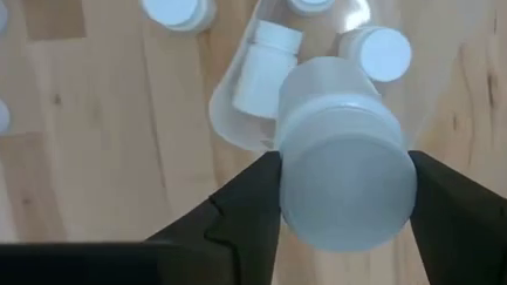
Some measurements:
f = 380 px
What's the white pill bottle's width? [inches] Return JSON.
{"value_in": 1.2}
What is the depth value of the white pill bottle? [inches] Return JSON.
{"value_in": 3.7}
